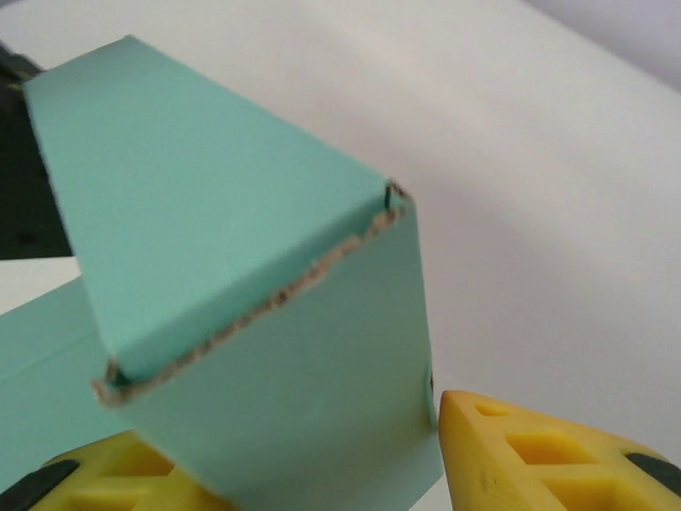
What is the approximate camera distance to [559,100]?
376mm

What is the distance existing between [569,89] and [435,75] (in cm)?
12.4

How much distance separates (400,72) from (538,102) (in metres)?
0.13

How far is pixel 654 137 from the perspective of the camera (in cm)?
35.5

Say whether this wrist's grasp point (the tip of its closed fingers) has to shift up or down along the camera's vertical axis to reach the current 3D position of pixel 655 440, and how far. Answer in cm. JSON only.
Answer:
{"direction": "down", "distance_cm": 7.4}

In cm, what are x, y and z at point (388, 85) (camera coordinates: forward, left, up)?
(38.5, -4.3, 15.7)

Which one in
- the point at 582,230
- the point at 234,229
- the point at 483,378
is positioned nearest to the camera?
the point at 234,229

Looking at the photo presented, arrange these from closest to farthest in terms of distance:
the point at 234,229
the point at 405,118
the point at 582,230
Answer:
the point at 234,229
the point at 582,230
the point at 405,118

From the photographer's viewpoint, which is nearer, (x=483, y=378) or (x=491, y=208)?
(x=483, y=378)

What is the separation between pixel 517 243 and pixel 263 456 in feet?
0.94

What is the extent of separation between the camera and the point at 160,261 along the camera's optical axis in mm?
52

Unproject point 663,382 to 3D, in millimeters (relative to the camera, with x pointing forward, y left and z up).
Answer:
(260, -202, -81)

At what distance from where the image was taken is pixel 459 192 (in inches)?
12.91

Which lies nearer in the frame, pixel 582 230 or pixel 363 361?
pixel 363 361

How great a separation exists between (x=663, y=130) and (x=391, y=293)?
16.49 inches

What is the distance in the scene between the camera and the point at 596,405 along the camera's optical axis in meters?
0.25

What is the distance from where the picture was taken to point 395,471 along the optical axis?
89 mm

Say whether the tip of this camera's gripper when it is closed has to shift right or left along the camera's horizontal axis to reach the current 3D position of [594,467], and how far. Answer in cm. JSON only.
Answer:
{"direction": "right", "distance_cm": 3.6}

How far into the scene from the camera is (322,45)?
1.351 feet

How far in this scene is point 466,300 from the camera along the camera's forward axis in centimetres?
28.6

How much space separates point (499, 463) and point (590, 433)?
0.02 meters

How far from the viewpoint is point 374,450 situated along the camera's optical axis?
0.08 m

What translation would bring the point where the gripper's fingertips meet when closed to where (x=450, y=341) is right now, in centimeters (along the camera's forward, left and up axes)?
(17.9, -7.0, -2.1)

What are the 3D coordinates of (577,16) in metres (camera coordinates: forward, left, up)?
(0.433, -0.247, 0.251)

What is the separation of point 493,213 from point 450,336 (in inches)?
4.20

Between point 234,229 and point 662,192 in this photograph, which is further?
point 662,192

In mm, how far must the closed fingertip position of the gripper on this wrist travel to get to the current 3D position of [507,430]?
36
